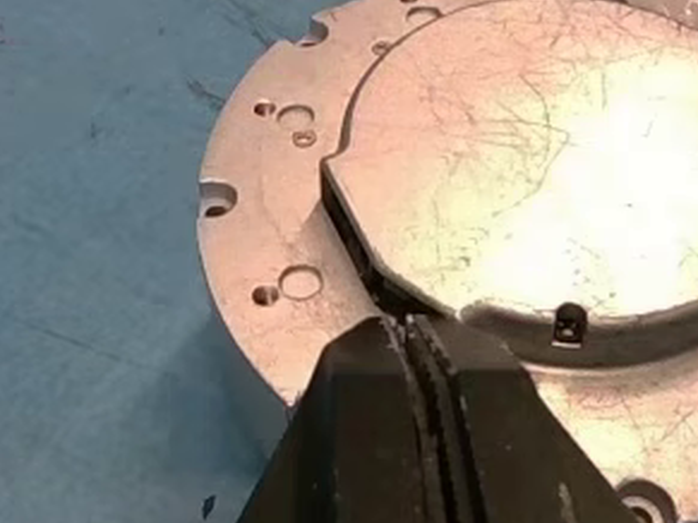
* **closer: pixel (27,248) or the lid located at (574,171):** lid located at (574,171)
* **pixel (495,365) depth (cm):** 8.7
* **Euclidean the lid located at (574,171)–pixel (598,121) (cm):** 0.9
